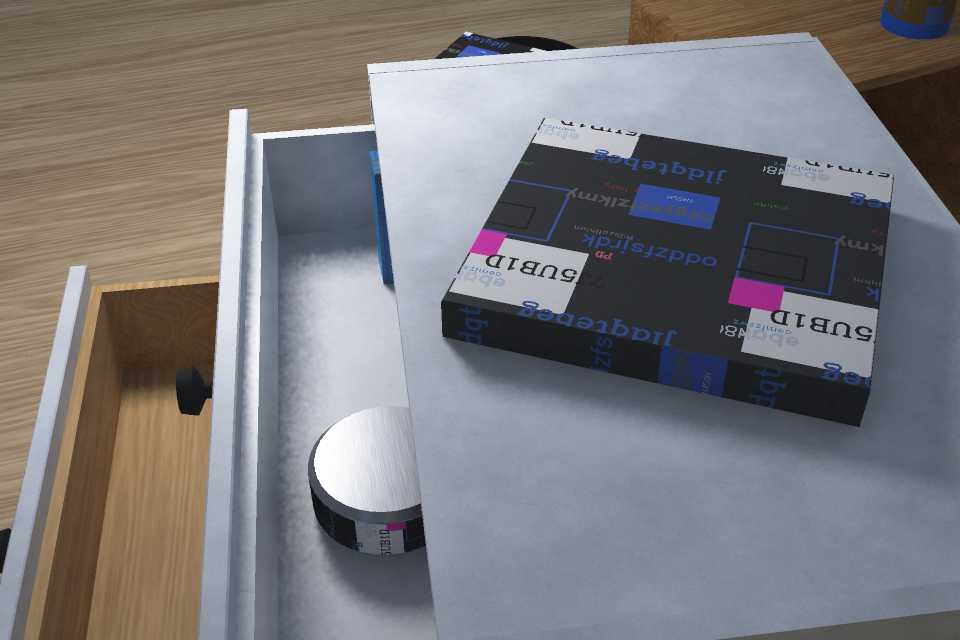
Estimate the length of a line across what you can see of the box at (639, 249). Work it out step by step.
Real span ≈ 20.1 cm
Opposite edges: (488, 217), (879, 301)
Span in pixels = √((879 - 488)² + (301 - 217)²) = 400 px
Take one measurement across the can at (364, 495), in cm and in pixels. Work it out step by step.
Real span ≈ 8.1 cm
Opposite edges: (355, 413), (372, 554)
Span in pixels = √((372 - 355)² + (554 - 413)²) = 142 px
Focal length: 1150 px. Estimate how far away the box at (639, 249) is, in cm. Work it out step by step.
Distance from the camera = focal length × real span / span in pixels = 1150 × 20.1 / 400 = 57.8 cm
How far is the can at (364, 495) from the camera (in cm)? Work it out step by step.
Distance from the camera = focal length × real span / span in pixels = 1150 × 8.1 / 142 = 65.6 cm
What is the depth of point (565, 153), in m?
0.66
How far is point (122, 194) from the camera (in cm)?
132.2
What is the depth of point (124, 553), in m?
0.77
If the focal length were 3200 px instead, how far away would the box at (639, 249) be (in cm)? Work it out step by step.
Distance from the camera = focal length × real span / span in pixels = 3200 × 20.1 / 400 = 160.8 cm
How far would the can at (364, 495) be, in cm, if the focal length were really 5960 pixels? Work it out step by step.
Distance from the camera = focal length × real span / span in pixels = 5960 × 8.1 / 142 = 340.0 cm
